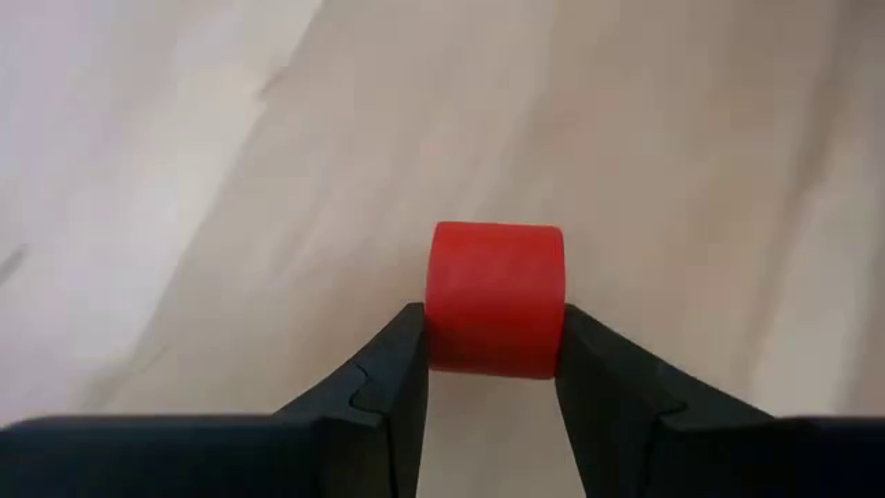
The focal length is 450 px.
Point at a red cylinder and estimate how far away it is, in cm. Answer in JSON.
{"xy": [495, 269], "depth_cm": 9.3}
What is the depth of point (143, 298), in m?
0.121
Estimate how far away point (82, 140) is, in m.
0.121
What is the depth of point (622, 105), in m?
0.158
